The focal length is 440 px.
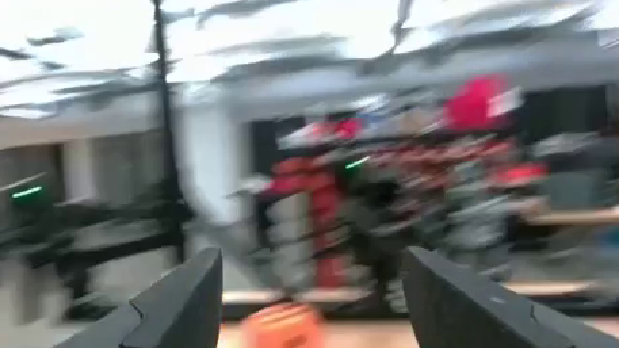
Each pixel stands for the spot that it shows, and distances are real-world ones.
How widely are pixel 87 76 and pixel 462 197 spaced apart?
3.877 m

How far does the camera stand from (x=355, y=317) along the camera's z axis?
751mm

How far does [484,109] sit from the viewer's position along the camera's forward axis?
94.26 inches

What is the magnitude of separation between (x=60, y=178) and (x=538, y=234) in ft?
15.792

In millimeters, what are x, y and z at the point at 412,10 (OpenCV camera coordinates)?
(931, -1500, 4139)

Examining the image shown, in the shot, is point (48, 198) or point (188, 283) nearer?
point (188, 283)

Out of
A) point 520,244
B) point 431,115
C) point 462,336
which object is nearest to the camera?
point 462,336

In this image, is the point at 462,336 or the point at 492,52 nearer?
the point at 462,336

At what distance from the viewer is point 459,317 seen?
0.263ft

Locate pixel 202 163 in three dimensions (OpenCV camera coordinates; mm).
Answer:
(-1181, -117, 4712)

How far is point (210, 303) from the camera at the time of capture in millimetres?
89

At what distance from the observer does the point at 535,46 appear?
4395mm

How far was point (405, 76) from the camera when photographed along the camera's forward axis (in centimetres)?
462.8

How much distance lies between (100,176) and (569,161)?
4.212m

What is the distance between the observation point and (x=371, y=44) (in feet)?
14.798

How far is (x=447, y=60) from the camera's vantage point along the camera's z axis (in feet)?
14.980

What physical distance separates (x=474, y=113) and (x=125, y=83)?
3614 mm
